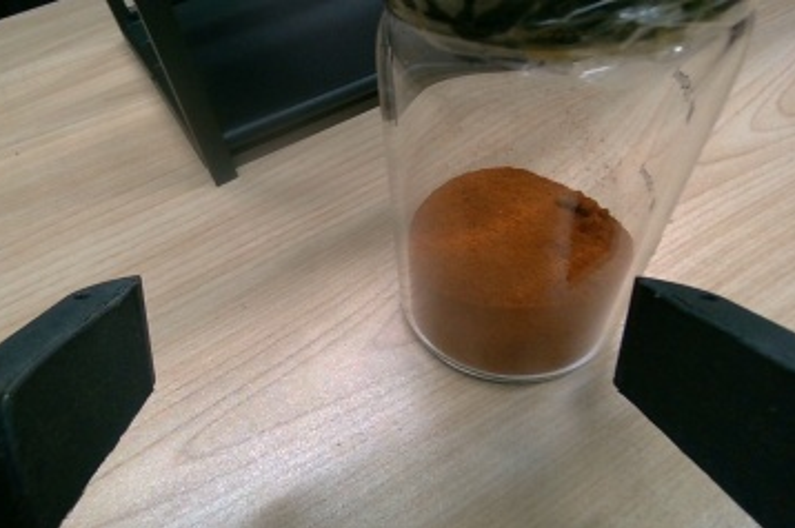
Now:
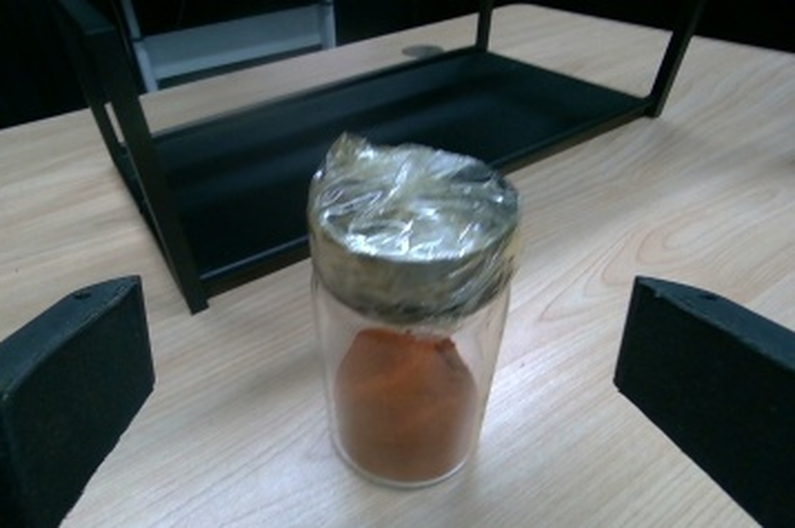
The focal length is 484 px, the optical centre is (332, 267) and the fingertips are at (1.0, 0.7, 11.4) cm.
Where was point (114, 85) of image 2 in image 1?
out of view
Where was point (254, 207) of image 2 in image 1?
[291, 59]
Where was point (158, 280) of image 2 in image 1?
[177, 152]
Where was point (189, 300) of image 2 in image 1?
[214, 171]
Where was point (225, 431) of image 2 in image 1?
[262, 317]
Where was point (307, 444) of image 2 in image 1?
[373, 329]
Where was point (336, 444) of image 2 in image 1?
[413, 328]
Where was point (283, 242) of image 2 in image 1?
[331, 89]
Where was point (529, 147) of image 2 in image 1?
out of view
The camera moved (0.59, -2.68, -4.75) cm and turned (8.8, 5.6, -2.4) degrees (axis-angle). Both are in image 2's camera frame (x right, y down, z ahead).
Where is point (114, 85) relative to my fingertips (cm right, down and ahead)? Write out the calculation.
In image 1: out of view, so can't triangulate
Estimated depth ≈ 15.3 cm
Right of the camera = (x − centre x) × depth / focal length = (114 − 332) × 15.3 / 484 = -6.9 cm
Down from the camera = (y − centre y) × depth / focal length = (85 − 267) × 15.3 / 484 = -5.8 cm
From the fingertips = (right, down, depth) − fingertips = (-6.9, -5.8, 15.3) − (1.0, 0.7, 11.4) = (-7.9, -6.5, 3.9) cm
Between the fingers? no
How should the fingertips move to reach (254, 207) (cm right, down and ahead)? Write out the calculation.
In image 1: (291, 59)
Lens distortion: small
Corrected for the turn = (291, 59) rotated by (-8.8, -5.6, 2.4) degrees = (253, 138)
Disparity in y = 138 − 207 = -69 px
Pixels from centre = 138 − 267 = -129 px
Depth = (focal length × move down − pixels from centre × move ahead) / disparity = (484 × (-2.68) − (-129) × (-4.75)) / (-69) = (-1297.12 − 612.75) / (-69) = -1909.87 / (-69) = 27.7 cm
Right of the camera = (x − centre x) × depth / focal length = (254 − 332) × 27.7 / 484 = -4.5 cm
Down from the camera = (y − centre y) × depth / focal length = (207 − 267) × 27.7 / 484 = -3.4 cm
From the fingertips = (right, down, depth) − fingertips = (-4.5, -3.4, 27.7) − (1.0, 0.7, 11.4) = (-5.5, -4.1, 16.3) cm
Between the fingers? no
